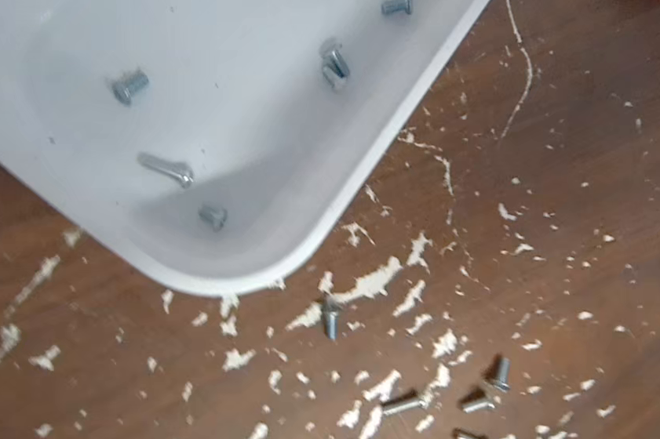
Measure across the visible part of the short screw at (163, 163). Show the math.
Real size ≈ 2.6 cm
Edges: (142, 152), (193, 180)
Apparent size = √((193 - 142)² + (180 - 152)²) = 58 px
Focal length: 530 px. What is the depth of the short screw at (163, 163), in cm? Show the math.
Depth = focal length · real size / apparent size = 530 · 2.6 / 58 = 23.8 cm
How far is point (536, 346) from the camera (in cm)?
30.7
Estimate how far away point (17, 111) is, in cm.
23.1
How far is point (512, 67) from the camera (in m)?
0.311
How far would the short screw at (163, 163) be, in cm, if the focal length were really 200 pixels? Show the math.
Depth = focal length · real size / apparent size = 200 · 2.6 / 58 = 9.0 cm
